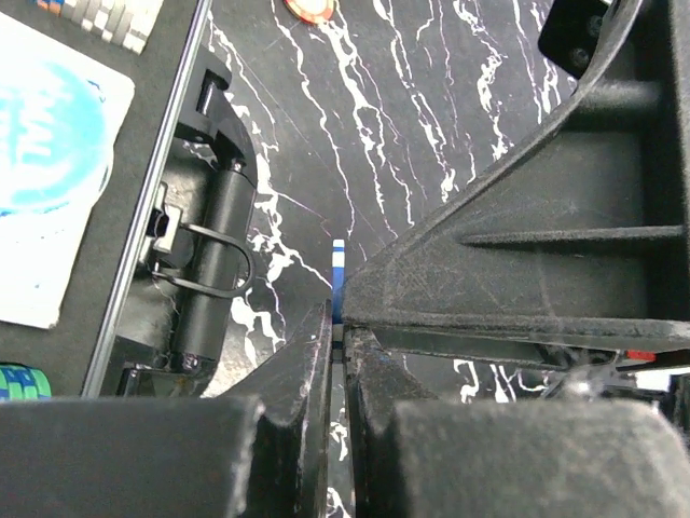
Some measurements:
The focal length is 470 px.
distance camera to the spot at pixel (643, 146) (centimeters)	11.8
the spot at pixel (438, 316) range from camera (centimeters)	11.4
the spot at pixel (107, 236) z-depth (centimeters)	15.8
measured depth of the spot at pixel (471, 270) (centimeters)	11.8
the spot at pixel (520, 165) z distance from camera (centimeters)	12.2
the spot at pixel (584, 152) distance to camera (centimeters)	12.1
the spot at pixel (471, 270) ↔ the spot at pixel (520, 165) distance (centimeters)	3.1
